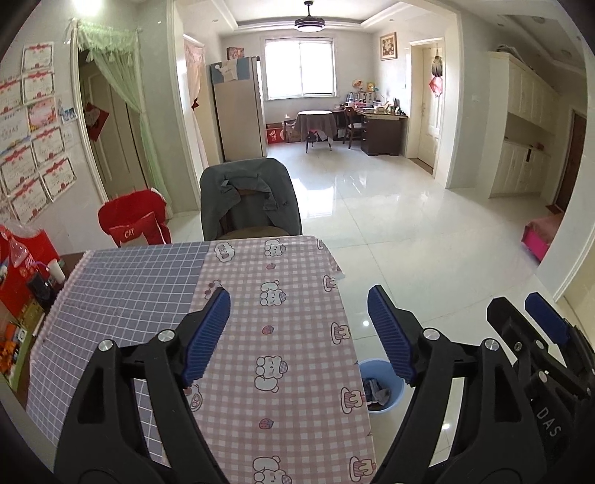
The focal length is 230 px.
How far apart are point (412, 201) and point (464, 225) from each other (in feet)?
2.17

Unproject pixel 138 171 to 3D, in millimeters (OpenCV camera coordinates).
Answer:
(-1666, -609, 1913)

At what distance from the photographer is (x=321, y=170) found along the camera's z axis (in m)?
3.17

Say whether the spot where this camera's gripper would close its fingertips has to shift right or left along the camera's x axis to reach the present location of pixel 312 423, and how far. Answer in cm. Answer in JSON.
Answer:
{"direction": "right", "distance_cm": 2.5}

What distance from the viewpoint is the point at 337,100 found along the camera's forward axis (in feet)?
14.45

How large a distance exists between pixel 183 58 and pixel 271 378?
8.772 feet

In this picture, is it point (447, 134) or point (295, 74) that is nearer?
point (447, 134)

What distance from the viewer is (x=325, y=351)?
417mm

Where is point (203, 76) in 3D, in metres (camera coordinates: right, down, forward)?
(-1.347, -2.164, 2.514)

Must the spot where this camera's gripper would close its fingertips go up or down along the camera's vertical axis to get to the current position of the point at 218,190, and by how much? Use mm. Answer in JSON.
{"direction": "up", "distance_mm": 246}

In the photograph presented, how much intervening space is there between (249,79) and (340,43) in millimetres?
2411

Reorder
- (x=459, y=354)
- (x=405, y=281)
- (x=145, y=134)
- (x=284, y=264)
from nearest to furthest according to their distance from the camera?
(x=459, y=354)
(x=284, y=264)
(x=405, y=281)
(x=145, y=134)

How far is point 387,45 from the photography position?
3.15 metres

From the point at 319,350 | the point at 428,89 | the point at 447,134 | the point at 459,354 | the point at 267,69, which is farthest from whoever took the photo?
the point at 267,69

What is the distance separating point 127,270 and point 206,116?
293.7 centimetres

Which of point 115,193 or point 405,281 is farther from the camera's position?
point 115,193

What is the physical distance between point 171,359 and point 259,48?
5.16 m

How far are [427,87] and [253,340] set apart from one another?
13.512ft

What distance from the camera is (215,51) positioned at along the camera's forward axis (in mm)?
2953

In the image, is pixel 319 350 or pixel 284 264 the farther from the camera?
pixel 284 264

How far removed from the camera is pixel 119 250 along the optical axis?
2.337 feet

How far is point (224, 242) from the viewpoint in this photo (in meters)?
0.73

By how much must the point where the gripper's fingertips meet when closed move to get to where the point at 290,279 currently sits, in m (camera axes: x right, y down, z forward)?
(-0.022, 0.095, 0.454)

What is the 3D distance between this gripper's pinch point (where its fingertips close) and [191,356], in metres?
0.07

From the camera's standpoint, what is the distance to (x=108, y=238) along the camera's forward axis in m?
1.04

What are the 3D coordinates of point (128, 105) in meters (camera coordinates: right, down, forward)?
(-1.535, -1.117, 1.410)

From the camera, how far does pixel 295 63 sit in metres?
3.88
